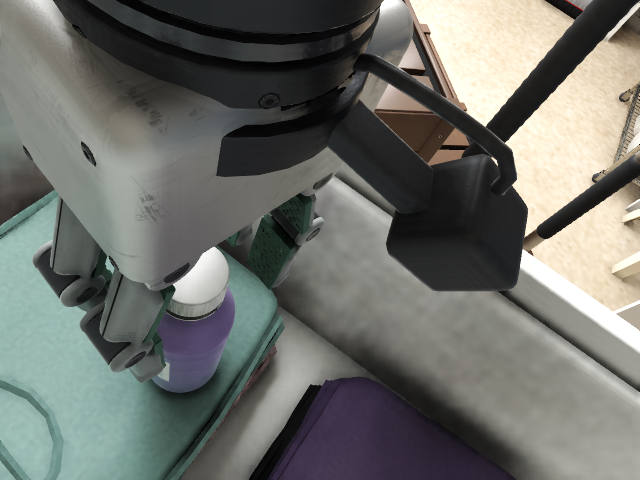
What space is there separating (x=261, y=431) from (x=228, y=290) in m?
0.20

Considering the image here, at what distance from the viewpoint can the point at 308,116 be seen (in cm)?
9.0

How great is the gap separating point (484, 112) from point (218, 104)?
2.12 meters

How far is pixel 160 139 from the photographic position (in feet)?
0.24

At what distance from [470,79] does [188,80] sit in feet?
7.37

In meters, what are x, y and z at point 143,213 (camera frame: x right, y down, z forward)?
(-0.033, -0.005, 0.086)

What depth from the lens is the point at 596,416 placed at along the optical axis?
0.32 metres

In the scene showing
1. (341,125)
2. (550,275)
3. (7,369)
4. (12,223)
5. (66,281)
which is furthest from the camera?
(12,223)

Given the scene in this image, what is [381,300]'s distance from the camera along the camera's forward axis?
36.3cm

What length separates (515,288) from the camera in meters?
0.29

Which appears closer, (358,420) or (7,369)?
(7,369)

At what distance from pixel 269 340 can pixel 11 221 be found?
220 millimetres

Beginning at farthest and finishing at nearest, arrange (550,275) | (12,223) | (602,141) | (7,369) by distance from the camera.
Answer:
(602,141) → (12,223) → (7,369) → (550,275)

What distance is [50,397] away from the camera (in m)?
0.31

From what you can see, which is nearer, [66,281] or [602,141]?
[66,281]

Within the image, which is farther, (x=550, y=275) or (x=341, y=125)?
(x=550, y=275)

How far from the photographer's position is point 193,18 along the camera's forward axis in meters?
0.07

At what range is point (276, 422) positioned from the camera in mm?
414

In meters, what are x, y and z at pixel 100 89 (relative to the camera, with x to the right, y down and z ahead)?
(-0.034, -0.023, 0.072)

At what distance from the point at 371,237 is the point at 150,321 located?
19.6 cm

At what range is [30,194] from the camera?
0.43 metres

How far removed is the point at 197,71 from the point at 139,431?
305 millimetres

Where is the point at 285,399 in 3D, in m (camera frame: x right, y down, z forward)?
(-0.032, 0.147, 0.426)
